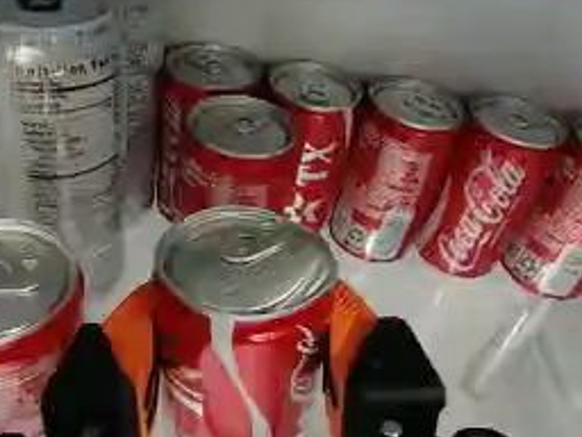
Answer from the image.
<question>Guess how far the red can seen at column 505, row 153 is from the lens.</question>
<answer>0.290 metres</answer>
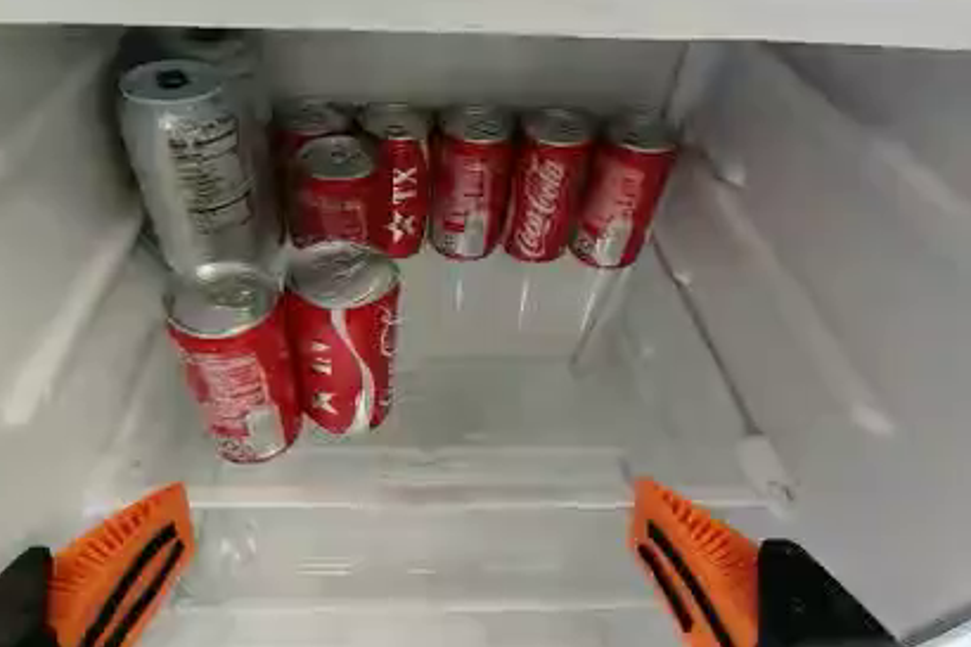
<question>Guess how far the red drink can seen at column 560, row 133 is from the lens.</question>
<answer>0.392 metres</answer>
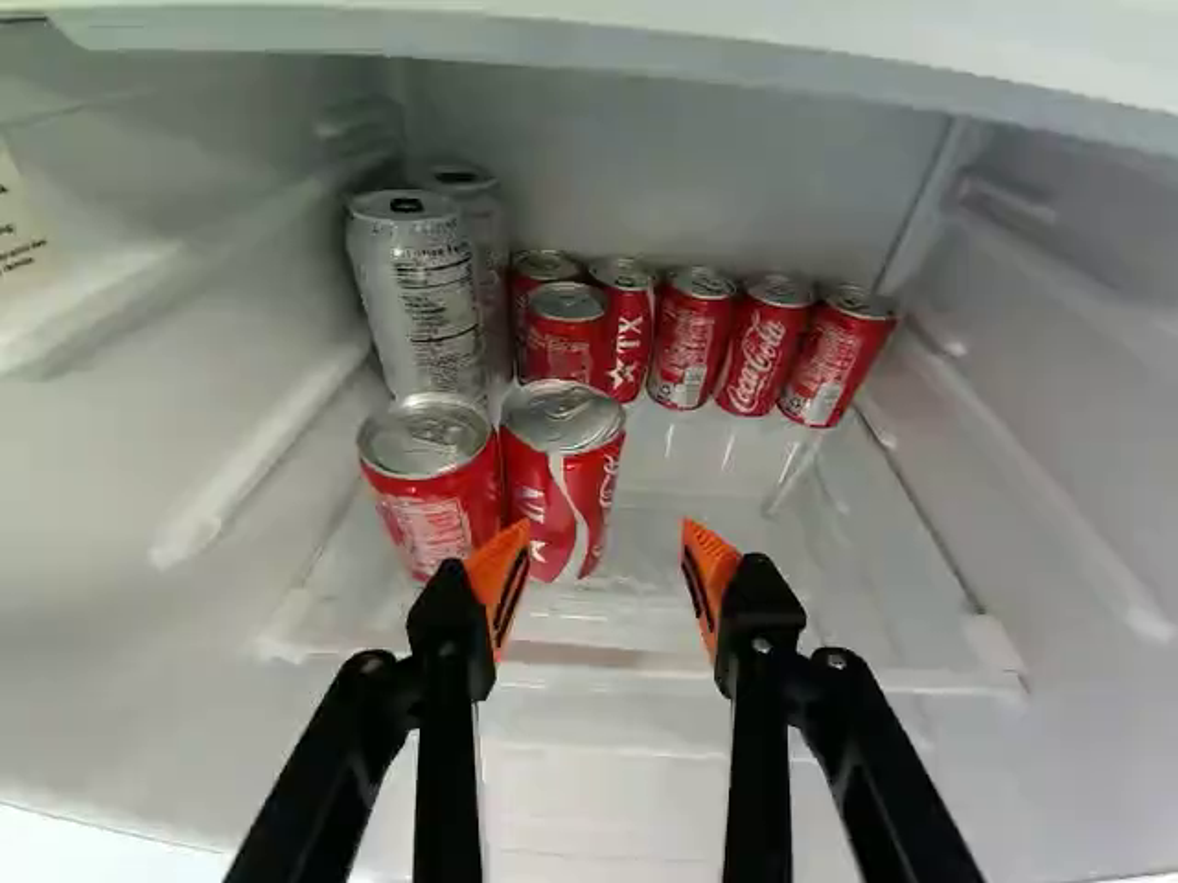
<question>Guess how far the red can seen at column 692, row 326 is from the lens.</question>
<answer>0.322 metres</answer>
